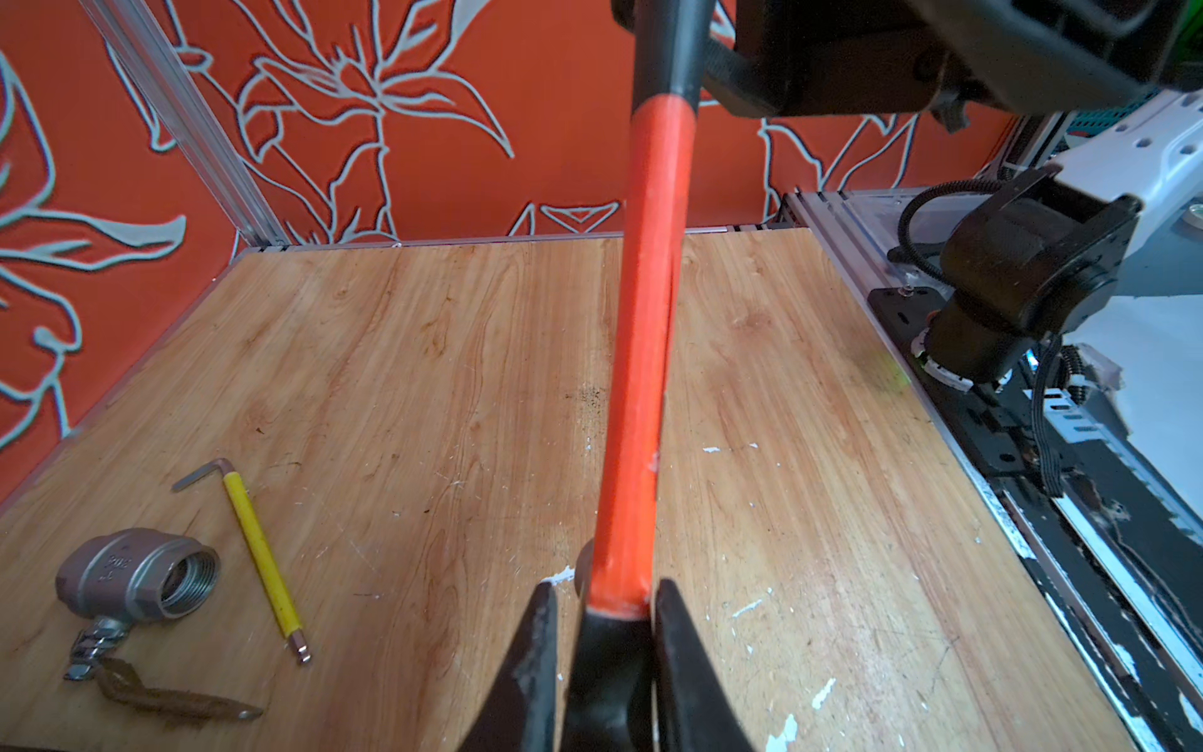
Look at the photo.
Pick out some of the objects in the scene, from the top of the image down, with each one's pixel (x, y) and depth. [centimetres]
- metal ball valve: [120, 580]; 23.5 cm
- yellow handled hook tool: [284, 610]; 25.5 cm

